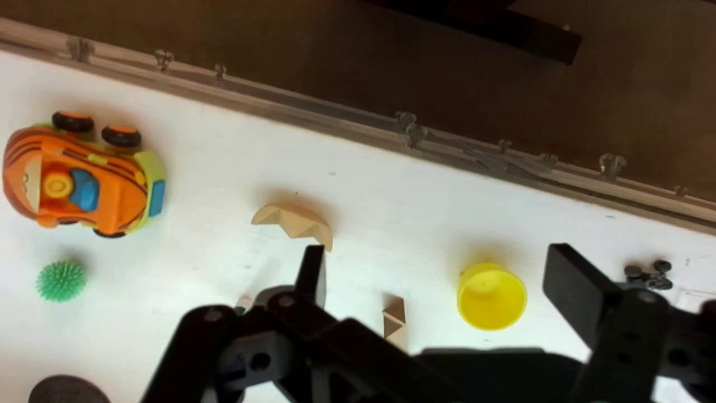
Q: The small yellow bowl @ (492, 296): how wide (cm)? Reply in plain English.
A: Best guess: 6.0 cm.
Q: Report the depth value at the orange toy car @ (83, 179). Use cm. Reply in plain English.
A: 32.5 cm from the camera.
